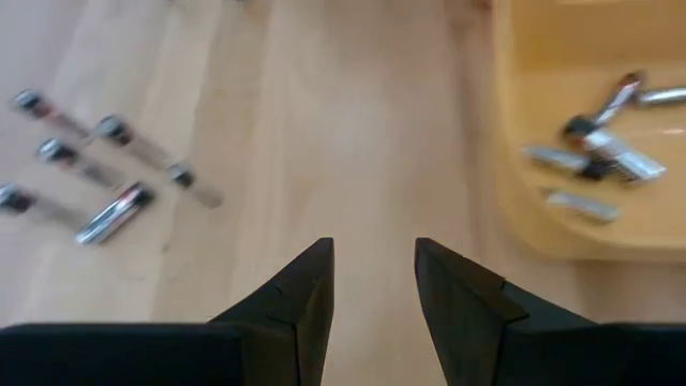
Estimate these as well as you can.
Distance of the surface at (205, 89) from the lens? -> It's about 0.272 m away.
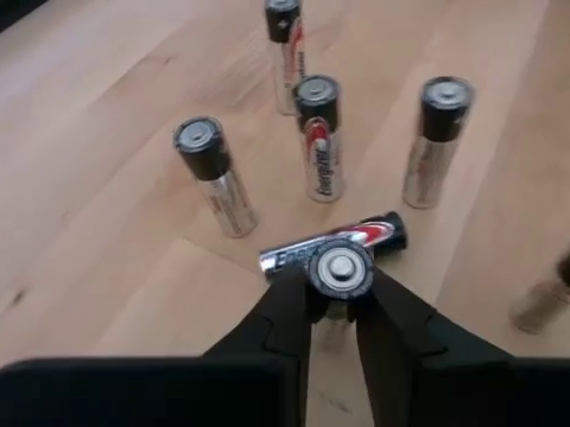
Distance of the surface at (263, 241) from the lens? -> It's about 0.148 m away.
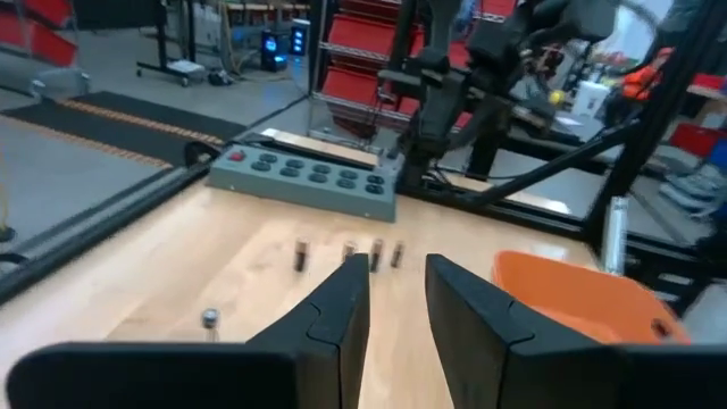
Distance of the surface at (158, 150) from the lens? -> It's about 2.673 m away.
